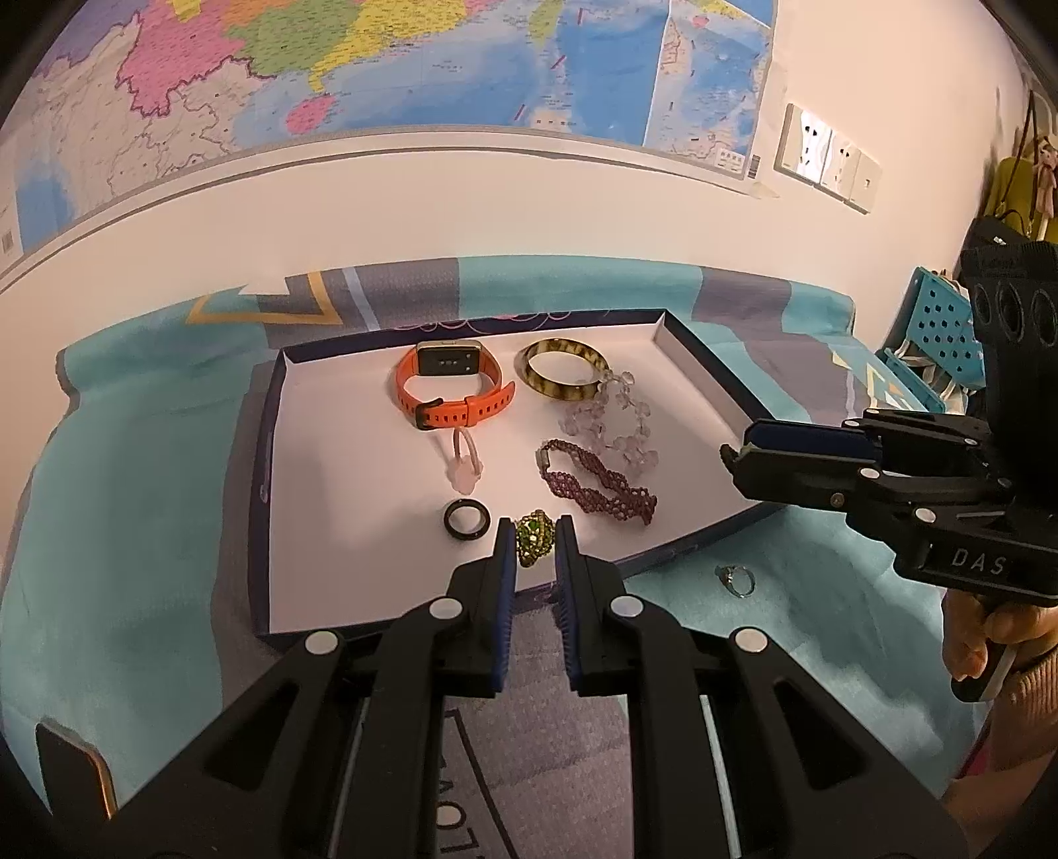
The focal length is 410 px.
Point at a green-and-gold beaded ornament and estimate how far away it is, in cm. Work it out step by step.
Location: (532, 536)
Opposite edges: (534, 511), (536, 562)
Size in pixels = sqrt((536 - 534)**2 + (562 - 511)**2) = 51 px
Actual size ~ 1.7 cm
Distance from the camera = focal length * actual size / size in pixels = 410 * 1.7 / 51 = 13.7 cm
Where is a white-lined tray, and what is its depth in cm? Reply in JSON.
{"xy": [701, 370], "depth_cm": 29.2}
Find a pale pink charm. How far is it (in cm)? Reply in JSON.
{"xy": [465, 468], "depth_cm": 21.2}
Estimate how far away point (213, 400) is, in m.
0.222
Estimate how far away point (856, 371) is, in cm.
37.4
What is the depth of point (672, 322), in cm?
31.4
